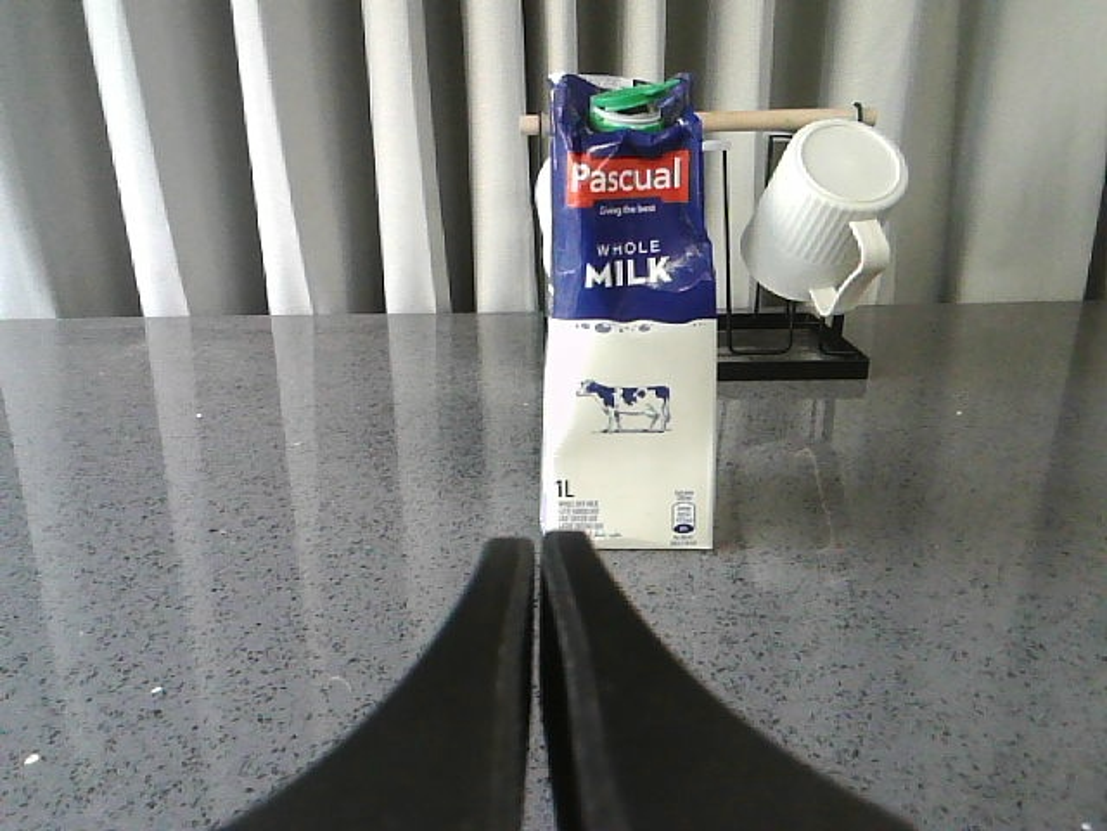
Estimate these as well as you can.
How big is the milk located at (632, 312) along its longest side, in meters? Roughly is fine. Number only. 0.19
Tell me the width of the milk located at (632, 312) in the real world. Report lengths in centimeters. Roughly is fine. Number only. 7
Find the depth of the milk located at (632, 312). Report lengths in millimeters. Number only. 331
